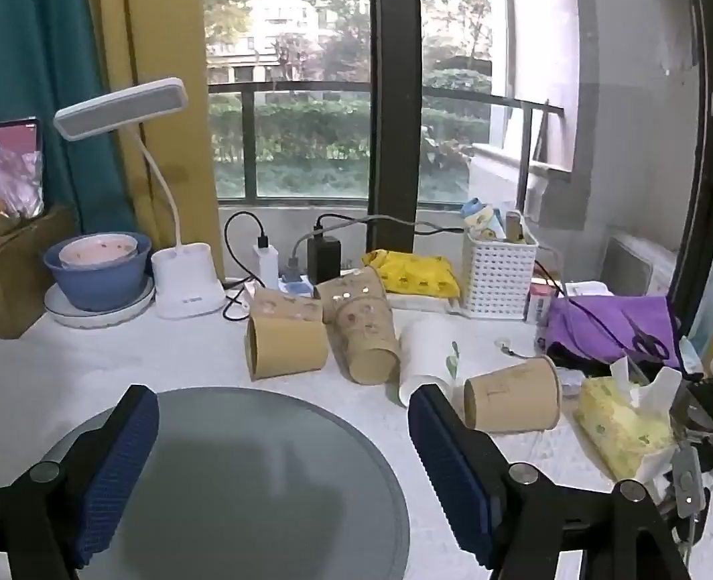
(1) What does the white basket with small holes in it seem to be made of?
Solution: White plastic
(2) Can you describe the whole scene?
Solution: A cluttered white table stands by a window, with a round mat at the front and several paper cups lying on their sides behind it. A desk lamp and stacked bowls are on the left, while a basket, a pouch and a pack of tissues are on the right. Two dark gripper fingers reach in from the bottom, and greenery shows outside.
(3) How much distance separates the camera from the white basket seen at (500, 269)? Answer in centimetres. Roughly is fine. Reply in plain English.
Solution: Around 54 centimetres.
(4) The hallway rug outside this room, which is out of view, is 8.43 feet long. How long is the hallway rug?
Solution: 8.43 feet
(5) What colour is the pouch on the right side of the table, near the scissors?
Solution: The pouch is purple.
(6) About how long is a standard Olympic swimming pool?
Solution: A standard Olympic swimming pool is 50 metres long.
